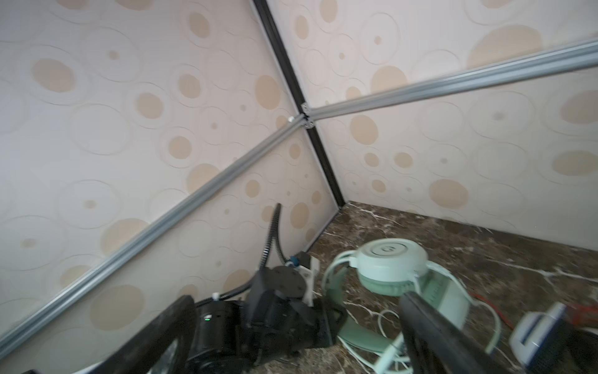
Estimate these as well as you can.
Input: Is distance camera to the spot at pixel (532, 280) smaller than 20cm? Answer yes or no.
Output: No.
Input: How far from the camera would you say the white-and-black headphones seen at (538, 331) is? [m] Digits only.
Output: 0.344
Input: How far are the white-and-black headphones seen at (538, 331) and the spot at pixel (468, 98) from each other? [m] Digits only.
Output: 0.427
